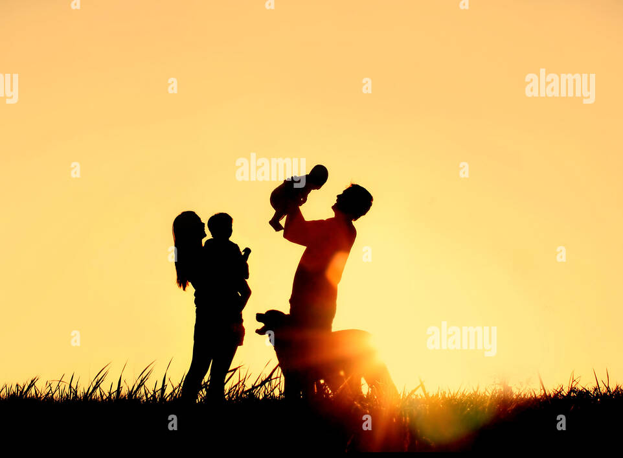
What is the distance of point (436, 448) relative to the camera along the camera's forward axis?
449cm

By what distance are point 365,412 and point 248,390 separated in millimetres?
1099

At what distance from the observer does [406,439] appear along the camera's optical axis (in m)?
4.47

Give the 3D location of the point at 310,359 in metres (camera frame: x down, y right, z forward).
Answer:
(1.09, -0.01, 5.40)

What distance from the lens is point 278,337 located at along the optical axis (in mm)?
5515

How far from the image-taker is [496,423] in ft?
16.6

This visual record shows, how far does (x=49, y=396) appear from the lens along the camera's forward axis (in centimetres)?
539

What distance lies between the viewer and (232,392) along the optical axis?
17.7 feet

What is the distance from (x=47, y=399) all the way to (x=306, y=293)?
2345mm

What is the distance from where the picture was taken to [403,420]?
184 inches

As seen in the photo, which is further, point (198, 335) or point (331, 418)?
point (198, 335)

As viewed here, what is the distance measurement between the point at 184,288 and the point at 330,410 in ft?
6.08

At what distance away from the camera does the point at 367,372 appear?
5.39 meters

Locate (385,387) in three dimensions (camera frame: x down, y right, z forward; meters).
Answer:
(1.25, 0.57, 5.17)

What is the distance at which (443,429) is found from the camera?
4.79 metres

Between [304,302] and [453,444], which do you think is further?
[304,302]

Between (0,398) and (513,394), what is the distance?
4.53 metres

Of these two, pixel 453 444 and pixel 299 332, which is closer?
pixel 453 444

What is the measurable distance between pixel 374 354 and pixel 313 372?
53 cm

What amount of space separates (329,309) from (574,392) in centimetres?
256

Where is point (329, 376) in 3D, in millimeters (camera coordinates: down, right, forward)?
(1208, 147, 5347)
